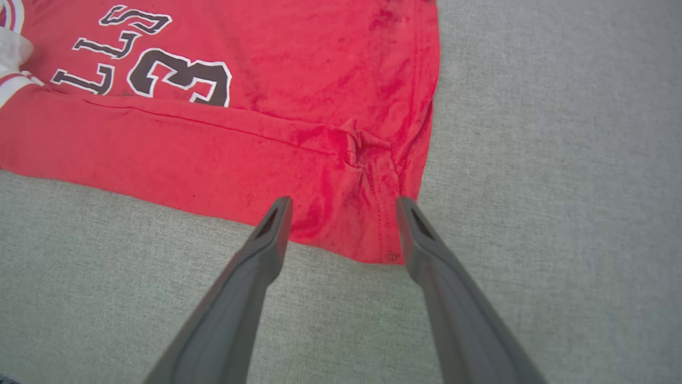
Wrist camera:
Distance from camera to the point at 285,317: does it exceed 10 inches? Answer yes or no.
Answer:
no
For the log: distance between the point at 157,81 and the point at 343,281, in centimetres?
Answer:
about 19.5 centimetres
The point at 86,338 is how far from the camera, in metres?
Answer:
about 0.163 metres
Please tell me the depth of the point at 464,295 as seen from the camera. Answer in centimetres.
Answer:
about 6.7 centimetres
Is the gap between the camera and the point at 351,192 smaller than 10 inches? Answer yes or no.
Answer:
yes
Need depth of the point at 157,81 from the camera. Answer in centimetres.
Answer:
about 18.9 centimetres
